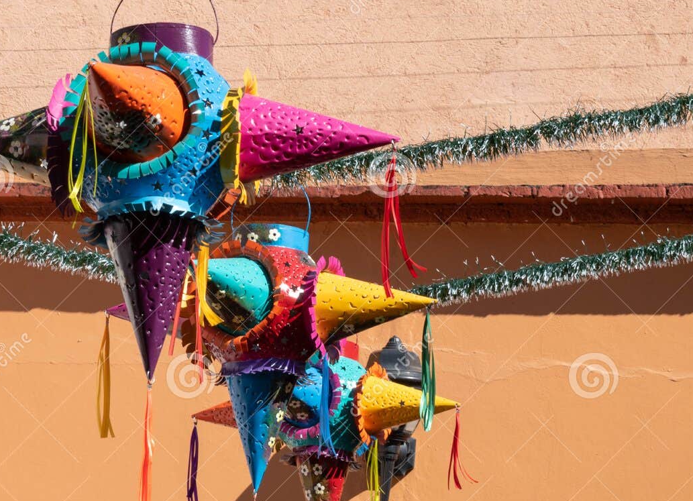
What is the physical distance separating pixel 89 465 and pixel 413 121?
3.13m

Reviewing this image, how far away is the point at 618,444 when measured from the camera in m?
7.12

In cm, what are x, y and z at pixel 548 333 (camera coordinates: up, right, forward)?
(-47, 113, 733)

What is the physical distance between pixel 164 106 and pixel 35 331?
455cm

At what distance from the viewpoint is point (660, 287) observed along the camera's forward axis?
7351mm

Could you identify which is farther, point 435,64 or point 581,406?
point 435,64

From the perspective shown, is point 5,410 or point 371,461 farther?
point 5,410

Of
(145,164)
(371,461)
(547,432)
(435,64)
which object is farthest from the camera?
(435,64)

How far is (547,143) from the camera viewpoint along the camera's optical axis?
209 inches

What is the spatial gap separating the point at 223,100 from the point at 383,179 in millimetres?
2990

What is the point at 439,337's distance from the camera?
739 centimetres

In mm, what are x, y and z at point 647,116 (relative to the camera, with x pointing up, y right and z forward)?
(523, 1174, 5136)

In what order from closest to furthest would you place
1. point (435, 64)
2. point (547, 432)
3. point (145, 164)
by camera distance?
point (145, 164)
point (547, 432)
point (435, 64)

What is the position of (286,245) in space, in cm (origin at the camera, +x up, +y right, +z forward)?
(2, -19, 415)

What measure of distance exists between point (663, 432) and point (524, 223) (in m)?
1.39

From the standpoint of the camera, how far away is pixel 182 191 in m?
3.29

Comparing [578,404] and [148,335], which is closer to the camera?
[148,335]

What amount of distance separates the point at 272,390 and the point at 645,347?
3775 millimetres

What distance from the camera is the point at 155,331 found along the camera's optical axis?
3.32 m

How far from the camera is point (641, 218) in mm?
7359

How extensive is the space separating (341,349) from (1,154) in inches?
70.2

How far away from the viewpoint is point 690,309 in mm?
7327

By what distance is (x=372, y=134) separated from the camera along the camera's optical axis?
3.45 metres
